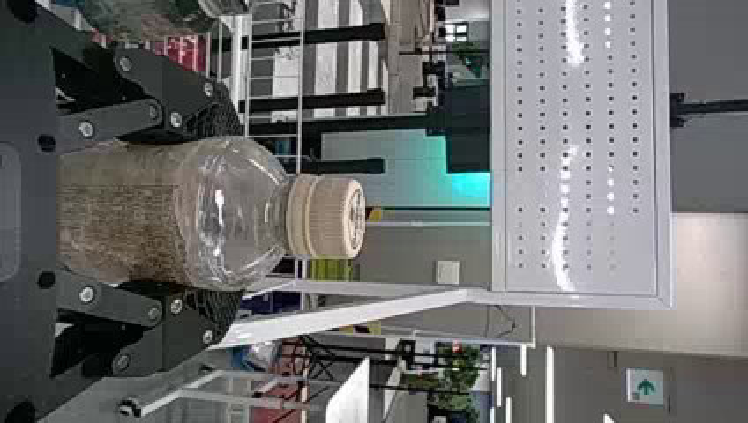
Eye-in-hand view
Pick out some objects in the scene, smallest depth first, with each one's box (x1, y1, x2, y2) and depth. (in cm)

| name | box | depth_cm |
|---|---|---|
| white perforated metal panel | [494, 0, 670, 298] | 43.0 |
| white metal rack | [205, 0, 672, 347] | 43.3 |
| black monitor | [445, 81, 490, 173] | 138.3 |
| green exit sign | [626, 368, 665, 405] | 252.0 |

